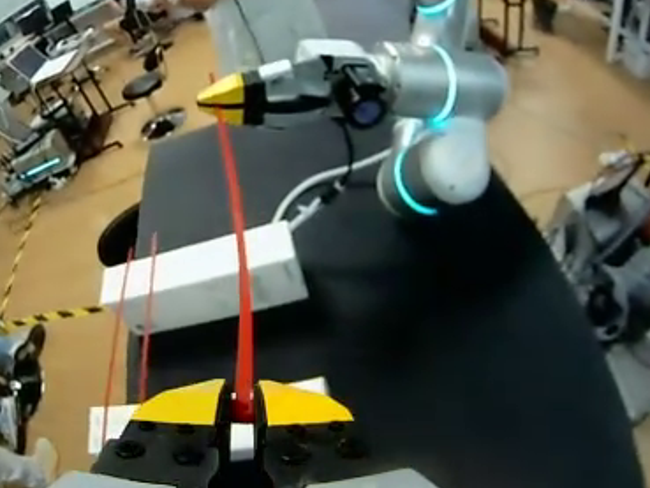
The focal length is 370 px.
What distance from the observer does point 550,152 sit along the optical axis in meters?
1.711

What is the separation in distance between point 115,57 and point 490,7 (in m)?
4.366

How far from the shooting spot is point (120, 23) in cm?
298.6

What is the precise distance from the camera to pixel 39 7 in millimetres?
3158

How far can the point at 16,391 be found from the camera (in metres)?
1.172

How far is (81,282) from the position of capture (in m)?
1.628

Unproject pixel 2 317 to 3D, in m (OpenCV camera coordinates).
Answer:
(-1.813, 0.474, 1.527)

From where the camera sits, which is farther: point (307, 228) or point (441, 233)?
point (307, 228)

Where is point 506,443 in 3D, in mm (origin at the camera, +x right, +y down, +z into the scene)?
(239, 245, 379)

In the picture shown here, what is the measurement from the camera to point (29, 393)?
1215 mm

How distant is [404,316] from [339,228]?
0.615 feet

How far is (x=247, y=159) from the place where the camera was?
0.758 m

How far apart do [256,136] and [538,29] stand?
331.7 centimetres

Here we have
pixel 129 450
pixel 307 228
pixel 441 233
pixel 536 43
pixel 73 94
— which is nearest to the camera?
pixel 129 450

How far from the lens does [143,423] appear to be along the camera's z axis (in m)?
0.071

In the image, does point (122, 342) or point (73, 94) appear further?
point (73, 94)

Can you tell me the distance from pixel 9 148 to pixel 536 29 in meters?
5.320
